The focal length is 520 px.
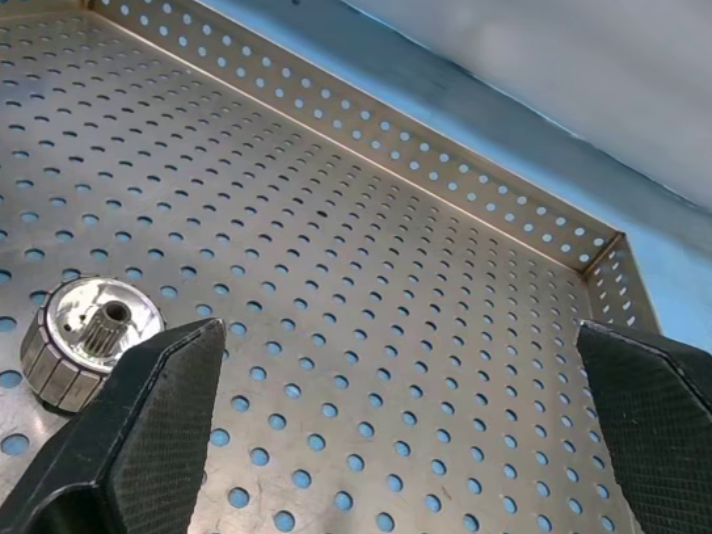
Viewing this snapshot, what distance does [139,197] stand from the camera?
23.0 centimetres

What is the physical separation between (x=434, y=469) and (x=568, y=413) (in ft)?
0.289

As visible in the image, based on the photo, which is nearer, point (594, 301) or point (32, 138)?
point (32, 138)

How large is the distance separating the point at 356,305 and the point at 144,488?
17.7 centimetres

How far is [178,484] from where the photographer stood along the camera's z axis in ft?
0.244

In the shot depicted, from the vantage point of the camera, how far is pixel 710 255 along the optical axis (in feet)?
1.706

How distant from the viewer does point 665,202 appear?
0.593 metres

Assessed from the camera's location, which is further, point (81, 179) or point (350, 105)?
point (350, 105)

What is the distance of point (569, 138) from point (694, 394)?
617 mm

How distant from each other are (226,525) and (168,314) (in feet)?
0.260

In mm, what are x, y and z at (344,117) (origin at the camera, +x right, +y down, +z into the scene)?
(-8, -100, 351)

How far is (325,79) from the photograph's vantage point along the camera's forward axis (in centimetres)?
34.1

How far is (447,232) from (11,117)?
0.241 m

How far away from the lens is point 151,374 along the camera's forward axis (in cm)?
7.2

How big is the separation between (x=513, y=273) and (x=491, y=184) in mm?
66

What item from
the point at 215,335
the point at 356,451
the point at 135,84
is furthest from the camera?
the point at 135,84

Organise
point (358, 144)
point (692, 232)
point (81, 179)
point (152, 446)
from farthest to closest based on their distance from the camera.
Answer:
point (692, 232)
point (358, 144)
point (81, 179)
point (152, 446)

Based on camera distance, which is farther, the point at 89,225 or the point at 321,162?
the point at 321,162

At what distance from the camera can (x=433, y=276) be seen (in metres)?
0.284

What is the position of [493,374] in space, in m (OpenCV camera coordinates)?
(0.064, 0.051, 0.242)

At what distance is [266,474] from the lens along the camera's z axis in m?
0.159

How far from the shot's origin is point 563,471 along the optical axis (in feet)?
0.701

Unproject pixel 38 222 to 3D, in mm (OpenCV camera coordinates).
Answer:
(-122, -17, 194)
